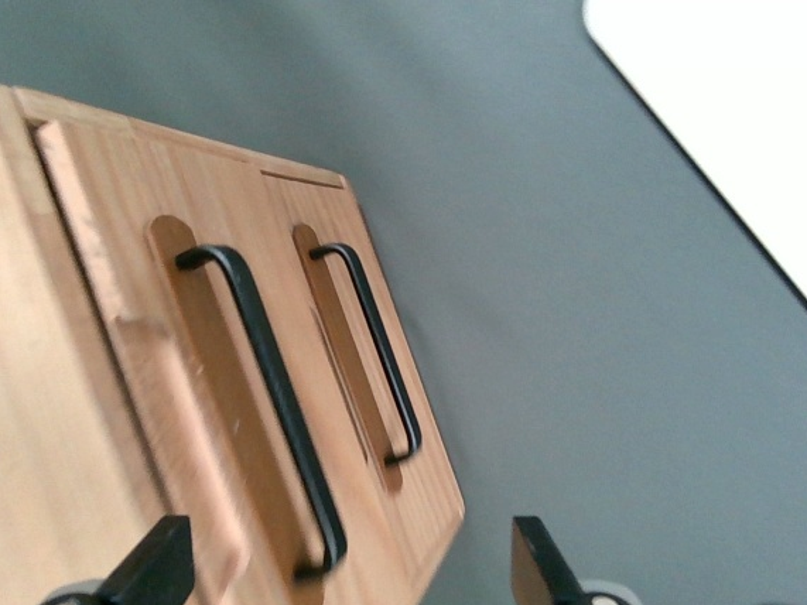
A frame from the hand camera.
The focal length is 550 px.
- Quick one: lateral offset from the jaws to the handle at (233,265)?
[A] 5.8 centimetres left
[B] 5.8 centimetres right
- [A] 5.8 centimetres left
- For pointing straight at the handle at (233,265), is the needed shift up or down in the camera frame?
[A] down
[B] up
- [B] up
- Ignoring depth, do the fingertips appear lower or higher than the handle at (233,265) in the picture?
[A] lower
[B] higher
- [A] lower
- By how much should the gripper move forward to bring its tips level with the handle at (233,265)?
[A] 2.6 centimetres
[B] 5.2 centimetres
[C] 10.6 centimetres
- [C] 10.6 centimetres
